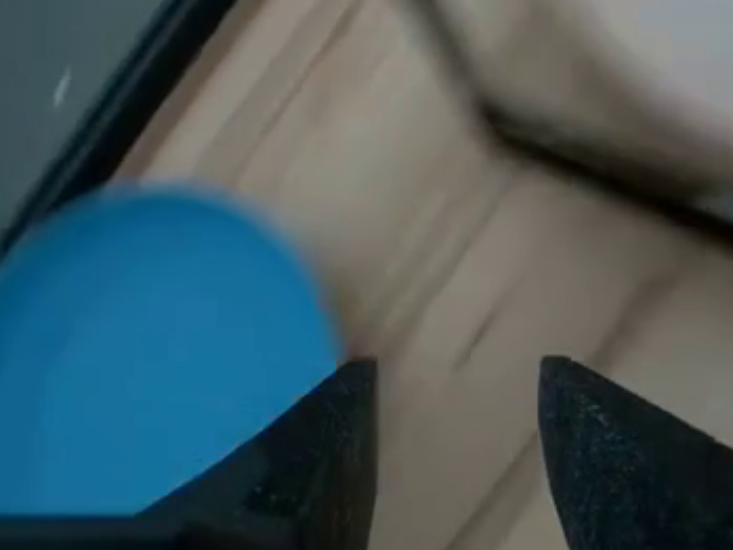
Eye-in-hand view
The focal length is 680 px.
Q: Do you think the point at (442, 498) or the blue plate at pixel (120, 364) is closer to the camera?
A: point at (442, 498)
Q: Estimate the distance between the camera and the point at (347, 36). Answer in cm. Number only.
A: 31.6
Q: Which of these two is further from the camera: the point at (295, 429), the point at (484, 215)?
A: point at (484, 215)
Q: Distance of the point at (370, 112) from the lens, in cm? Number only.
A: 29.9
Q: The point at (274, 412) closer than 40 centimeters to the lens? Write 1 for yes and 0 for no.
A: 1
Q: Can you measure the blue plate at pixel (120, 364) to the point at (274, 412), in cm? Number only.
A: 8.1
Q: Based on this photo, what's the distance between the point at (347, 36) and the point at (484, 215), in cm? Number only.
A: 11.4
